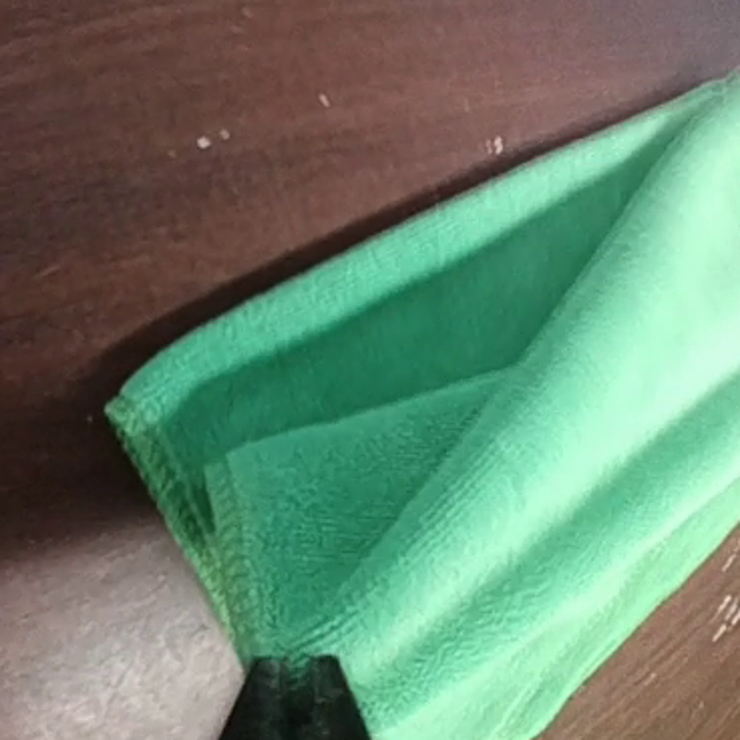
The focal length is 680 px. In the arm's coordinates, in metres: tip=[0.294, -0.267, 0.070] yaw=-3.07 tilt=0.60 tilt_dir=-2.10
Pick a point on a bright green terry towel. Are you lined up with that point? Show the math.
Bright green terry towel: at (441, 461)
Going straight down, the gripper lands at: (200, 579)
Error right in the image ≈ 0.053 m
Error up in the image ≈ 0.027 m
Image right, in the arm's axes = (cos(yaw), sin(yaw)) = (cos(-3.07), sin(-3.07)) = (-0.997, -0.072)
Image up, in the arm's axes = (-sin(yaw), cos(yaw)) = (0.072, -0.997)
Move = error right × image right + error up × image up = 0.053 × (-0.997, -0.072) + 0.027 × (0.072, -0.997) = (-0.051, -0.031) m
New position = tip + move = (0.294, -0.267) + (-0.051, -0.031) = (0.243, -0.298) m
Distance to move = √((-0.051)² + (-0.031)²) = 0.060 m
Lined up (within 0.02 m)? 0.060 ≥ 0.02, so no
